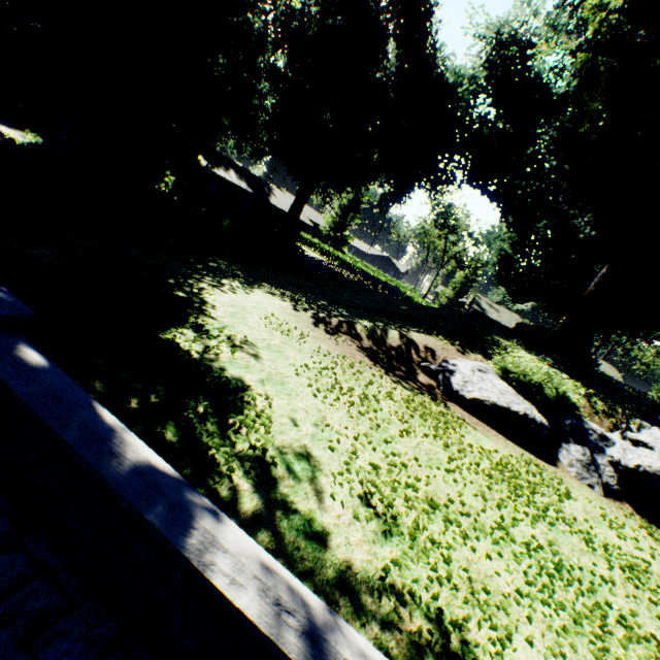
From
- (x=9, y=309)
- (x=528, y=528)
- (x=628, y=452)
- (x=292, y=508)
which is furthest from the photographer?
(x=628, y=452)

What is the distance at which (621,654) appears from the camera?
4141mm

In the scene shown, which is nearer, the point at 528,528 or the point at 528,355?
the point at 528,528

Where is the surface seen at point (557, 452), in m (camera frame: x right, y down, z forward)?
(7.28, 3.91, 10.57)

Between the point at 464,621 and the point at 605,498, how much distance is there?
9.40 m

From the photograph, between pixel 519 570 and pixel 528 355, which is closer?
pixel 519 570

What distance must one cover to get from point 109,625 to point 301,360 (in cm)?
572

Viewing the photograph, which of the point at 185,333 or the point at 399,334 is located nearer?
the point at 185,333

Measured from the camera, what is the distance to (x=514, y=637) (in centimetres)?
351

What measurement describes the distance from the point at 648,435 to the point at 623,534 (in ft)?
17.0

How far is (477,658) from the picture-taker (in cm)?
300

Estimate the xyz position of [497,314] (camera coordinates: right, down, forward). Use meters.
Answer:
(24.39, -2.33, 48.03)

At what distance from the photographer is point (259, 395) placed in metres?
5.32

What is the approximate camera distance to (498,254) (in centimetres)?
3781

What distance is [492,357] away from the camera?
45.6 ft

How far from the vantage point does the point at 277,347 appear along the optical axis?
759 centimetres

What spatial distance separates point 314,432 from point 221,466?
1.86m

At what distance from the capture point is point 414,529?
426 centimetres

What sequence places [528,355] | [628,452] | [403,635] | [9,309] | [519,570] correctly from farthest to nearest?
[528,355]
[628,452]
[519,570]
[403,635]
[9,309]

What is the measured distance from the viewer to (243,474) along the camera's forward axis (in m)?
3.62

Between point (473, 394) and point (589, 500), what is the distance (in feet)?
12.5

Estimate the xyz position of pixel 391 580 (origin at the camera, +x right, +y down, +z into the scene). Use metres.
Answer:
(0.63, 2.57, 3.39)

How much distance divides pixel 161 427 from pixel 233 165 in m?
44.1
